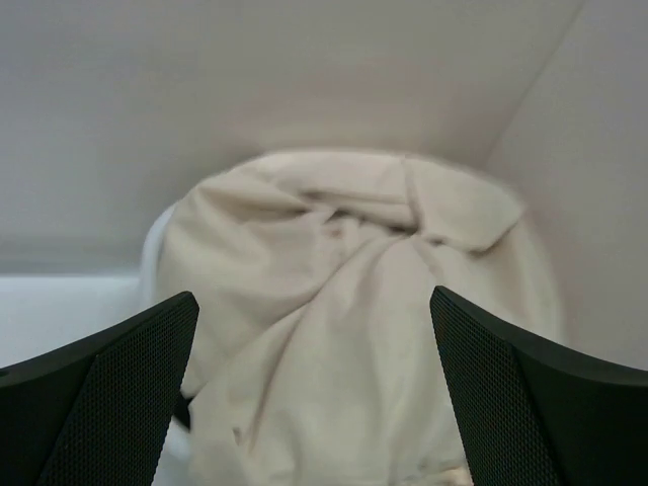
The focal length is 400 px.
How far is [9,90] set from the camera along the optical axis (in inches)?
13.78

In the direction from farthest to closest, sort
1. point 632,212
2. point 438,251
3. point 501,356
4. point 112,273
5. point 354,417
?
point 112,273
point 438,251
point 632,212
point 354,417
point 501,356

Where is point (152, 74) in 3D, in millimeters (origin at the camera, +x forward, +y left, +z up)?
(357, 157, 156)

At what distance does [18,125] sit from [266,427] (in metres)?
0.363

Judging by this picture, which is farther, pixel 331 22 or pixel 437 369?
pixel 331 22

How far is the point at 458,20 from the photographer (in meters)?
0.355

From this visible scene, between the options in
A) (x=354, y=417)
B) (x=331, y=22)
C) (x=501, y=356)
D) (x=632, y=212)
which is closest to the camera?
(x=501, y=356)

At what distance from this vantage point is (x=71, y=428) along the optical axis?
76mm

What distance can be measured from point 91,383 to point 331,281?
25.8cm

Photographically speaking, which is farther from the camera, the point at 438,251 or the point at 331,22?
the point at 438,251

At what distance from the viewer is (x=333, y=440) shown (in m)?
0.266

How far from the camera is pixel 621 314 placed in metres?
0.313

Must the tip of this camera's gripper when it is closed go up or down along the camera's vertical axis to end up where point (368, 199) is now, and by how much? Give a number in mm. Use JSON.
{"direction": "up", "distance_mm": 65}

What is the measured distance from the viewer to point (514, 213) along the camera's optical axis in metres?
0.423

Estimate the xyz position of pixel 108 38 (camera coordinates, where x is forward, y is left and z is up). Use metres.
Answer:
(0.330, 0.182, 0.174)

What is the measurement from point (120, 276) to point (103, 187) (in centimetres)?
12.9

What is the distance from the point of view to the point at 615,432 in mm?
54

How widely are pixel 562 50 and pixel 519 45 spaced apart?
4.1cm

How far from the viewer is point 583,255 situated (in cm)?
34.7

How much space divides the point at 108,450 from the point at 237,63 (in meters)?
0.347

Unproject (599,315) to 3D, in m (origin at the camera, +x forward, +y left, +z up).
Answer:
(0.330, -0.230, -0.058)

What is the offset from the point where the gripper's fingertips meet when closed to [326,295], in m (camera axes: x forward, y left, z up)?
(0.176, -0.006, -0.020)

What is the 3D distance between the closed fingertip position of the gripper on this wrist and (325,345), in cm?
15.9

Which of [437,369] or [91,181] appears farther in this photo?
[91,181]

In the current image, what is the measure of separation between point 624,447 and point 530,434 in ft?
0.074

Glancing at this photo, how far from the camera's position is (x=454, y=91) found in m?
0.409

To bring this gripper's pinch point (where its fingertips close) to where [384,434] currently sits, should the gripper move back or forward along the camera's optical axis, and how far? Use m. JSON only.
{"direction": "forward", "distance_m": 0.119}
